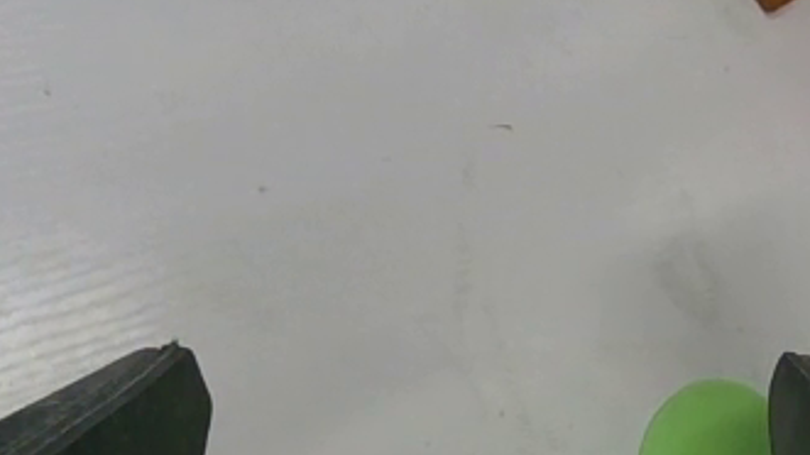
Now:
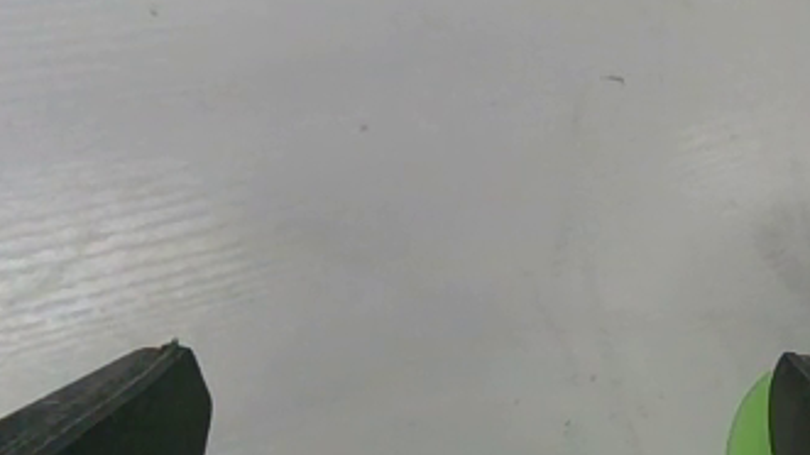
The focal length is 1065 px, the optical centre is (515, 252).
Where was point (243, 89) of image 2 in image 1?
[140, 160]
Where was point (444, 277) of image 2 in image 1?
[349, 328]
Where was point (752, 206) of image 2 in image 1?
[644, 239]
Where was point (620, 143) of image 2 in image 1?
[513, 187]
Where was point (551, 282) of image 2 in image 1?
[455, 325]
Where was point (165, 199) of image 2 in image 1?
[68, 271]
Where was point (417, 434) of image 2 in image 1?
out of view
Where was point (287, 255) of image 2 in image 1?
[193, 318]
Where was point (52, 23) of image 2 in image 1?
out of view
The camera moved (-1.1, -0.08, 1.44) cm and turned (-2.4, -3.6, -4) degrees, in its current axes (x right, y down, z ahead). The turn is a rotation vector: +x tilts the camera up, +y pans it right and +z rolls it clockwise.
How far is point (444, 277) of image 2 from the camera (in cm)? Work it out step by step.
Match in image 1: (349, 328)
Lens distortion: small
With the camera's turn undone = (349, 328) rotated by (2.4, 3.6, 4) degrees = (414, 274)
Shift in x = 414 - 444 = -30 px
Pixels from centre = 414 - 515 = -101 px
Depth = (focal length * move right - pixels from centre * move ahead) / shift = (1065 * (-1.1) - (-101) * 1.44) / (-30) = (-1171.5 - (-145.44)) / (-30) = -1026.06 / (-30) = 34.2 cm
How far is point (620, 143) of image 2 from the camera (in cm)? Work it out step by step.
Match in image 1: (513, 187)
Lens distortion: small
With the camera's turn undone = (513, 187) rotated by (2.4, 3.6, 4) degrees = (586, 144)
Shift in x = 586 - 620 = -34 px
Pixels from centre = 586 - 515 = 71 px
Depth = (focal length * move right - pixels from centre * move ahead) / shift = (1065 * (-1.1) - 71 * 1.44) / (-34) = (-1171.5 - 102.24) / (-34) = -1273.74 / (-34) = 37.5 cm
